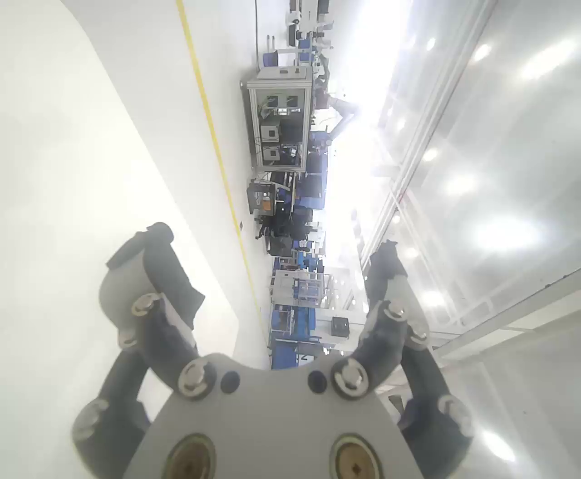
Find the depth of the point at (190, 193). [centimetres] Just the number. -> 159.7
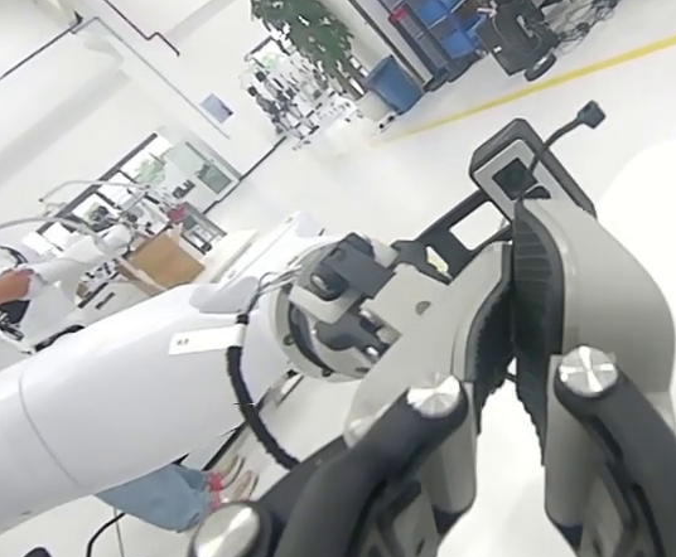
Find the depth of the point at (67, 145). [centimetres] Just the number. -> 690.8
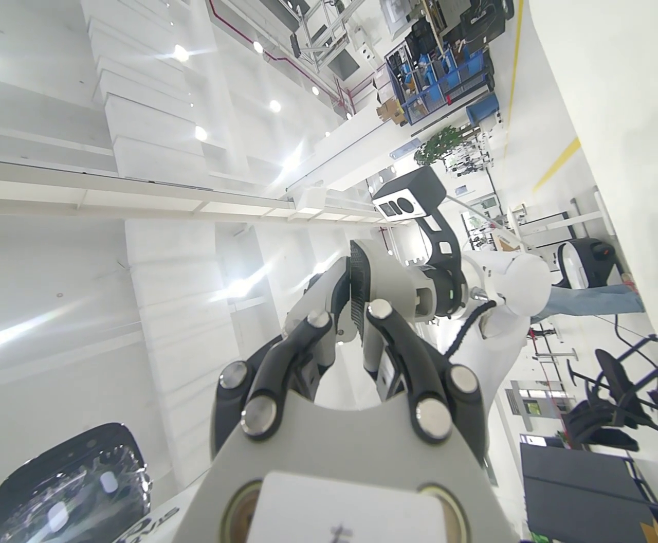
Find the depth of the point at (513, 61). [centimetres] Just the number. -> 276.8
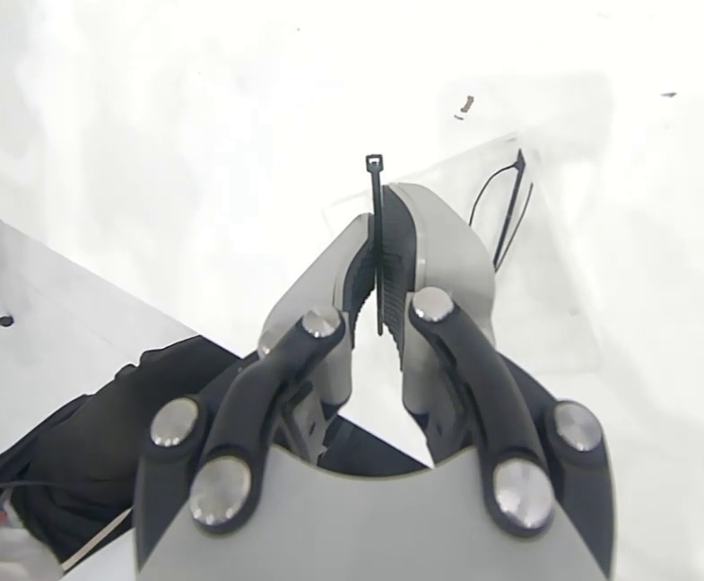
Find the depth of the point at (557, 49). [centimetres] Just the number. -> 14.1
